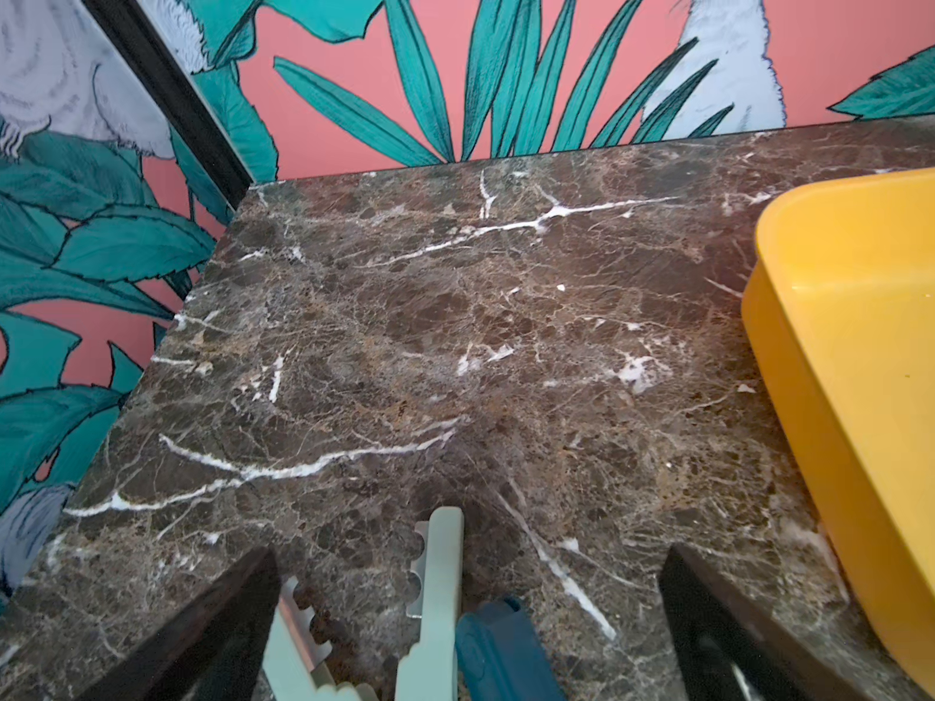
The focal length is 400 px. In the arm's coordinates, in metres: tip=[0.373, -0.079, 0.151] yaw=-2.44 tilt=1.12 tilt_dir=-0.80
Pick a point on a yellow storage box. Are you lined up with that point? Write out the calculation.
Yellow storage box: pixel (894, 292)
Going straight down, the gripper lands at: (500, 611)
Offset right in the picture ~ 0.265 m
Offset up in the picture ~ 0.161 m
Picture right, in the arm's axes = (cos(yaw), sin(yaw)) = (cos(-2.44), sin(-2.44)) = (-0.764, -0.645)
Picture up, in the arm's axes = (-sin(yaw), cos(yaw)) = (0.645, -0.764)
Move = offset right * picture right + offset up * picture up = 0.265 * (-0.764, -0.645) + 0.161 * (0.645, -0.764) = (-0.099, -0.294) m
Goal = tip + move = (0.373, -0.079) + (-0.099, -0.294) = (0.274, -0.373) m
Distance to move = sqrt((-0.099)**2 + (-0.294)**2) = 0.310 m
Lined up (within 0.02 m)? 0.310 >= 0.02, so no
